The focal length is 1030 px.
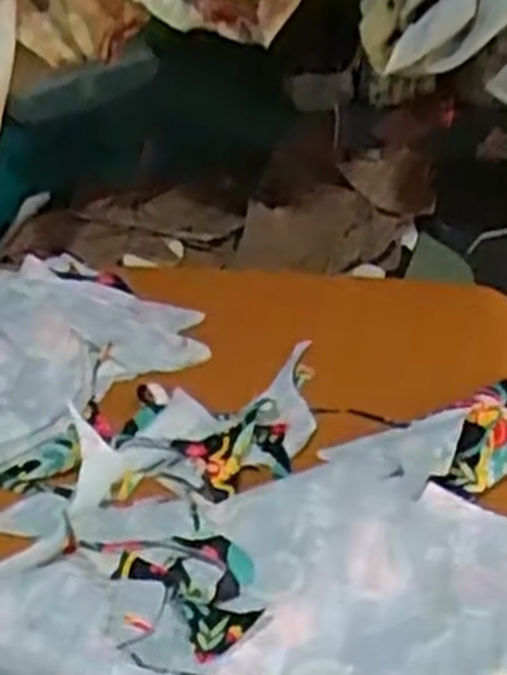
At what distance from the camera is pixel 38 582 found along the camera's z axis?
0.462 metres

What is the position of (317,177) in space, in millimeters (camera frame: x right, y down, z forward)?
(49, -121, 801)

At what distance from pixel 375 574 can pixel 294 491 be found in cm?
5.5

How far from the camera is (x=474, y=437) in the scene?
0.489 metres

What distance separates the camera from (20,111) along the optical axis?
3.083ft

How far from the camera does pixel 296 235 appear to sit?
0.825 meters

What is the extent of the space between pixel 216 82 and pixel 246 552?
630 millimetres

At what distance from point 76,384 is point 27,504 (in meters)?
0.083

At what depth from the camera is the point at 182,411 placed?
0.544 meters

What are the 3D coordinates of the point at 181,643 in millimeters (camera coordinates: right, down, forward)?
(-31, 131, 432)

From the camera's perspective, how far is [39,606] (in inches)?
17.80

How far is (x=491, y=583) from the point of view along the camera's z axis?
453mm

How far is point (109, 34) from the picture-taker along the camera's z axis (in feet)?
2.194

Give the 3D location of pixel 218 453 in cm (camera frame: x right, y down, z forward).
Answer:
(-1.8, 6.0, 52.4)

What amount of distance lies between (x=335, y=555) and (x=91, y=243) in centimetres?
42.0

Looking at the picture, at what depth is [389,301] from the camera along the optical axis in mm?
649

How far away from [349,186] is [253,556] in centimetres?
41.3
